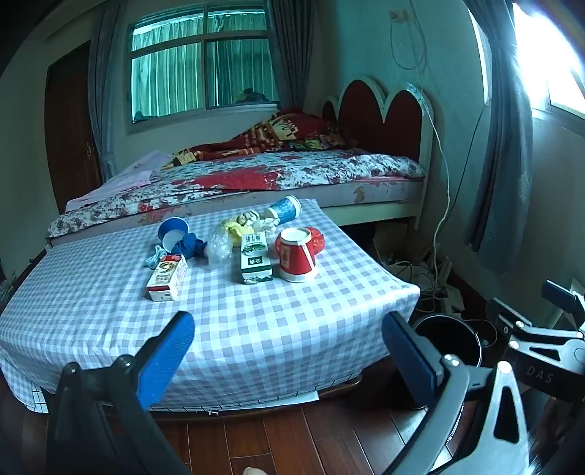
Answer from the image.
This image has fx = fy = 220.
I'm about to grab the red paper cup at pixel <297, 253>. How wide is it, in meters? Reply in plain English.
Width-wise, the red paper cup at pixel <297, 253> comes in at 0.061 m.
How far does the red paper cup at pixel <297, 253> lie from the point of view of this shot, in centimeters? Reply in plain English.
The red paper cup at pixel <297, 253> appears at a camera distance of 37.2 cm.
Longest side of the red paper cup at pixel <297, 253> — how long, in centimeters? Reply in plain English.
The true length of the red paper cup at pixel <297, 253>, not its pixel size, is 9.5 cm.
